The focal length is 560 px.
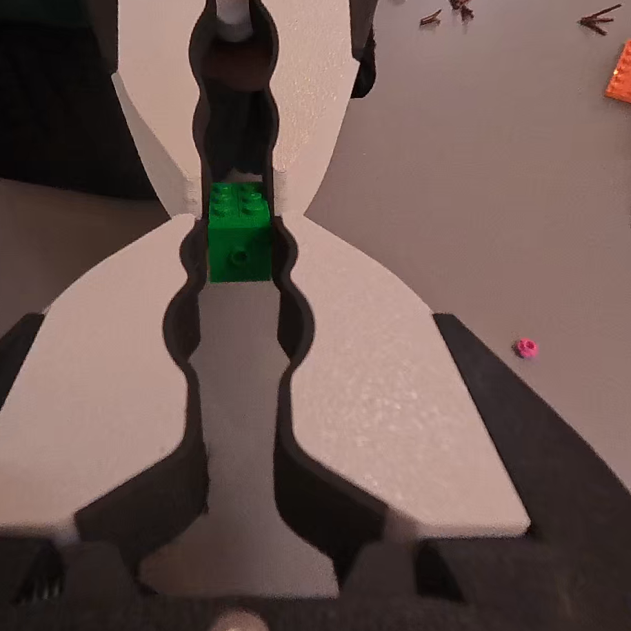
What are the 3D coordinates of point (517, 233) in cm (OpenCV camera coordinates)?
(9.0, -4.0, 26.8)

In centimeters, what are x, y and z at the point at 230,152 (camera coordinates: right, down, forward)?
(-4.4, -8.4, 27.2)

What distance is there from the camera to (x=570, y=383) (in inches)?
9.33

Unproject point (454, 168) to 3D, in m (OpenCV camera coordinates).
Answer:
(0.067, -0.076, 0.284)

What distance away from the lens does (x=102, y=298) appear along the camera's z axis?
0.309 ft

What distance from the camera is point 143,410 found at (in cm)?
7.6

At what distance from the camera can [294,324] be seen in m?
0.10

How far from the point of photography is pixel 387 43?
32.5 centimetres

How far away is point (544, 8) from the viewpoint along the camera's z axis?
1.122 feet

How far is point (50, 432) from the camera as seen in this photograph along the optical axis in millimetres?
72

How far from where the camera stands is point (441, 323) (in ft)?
0.32

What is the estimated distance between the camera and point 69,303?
0.09 meters
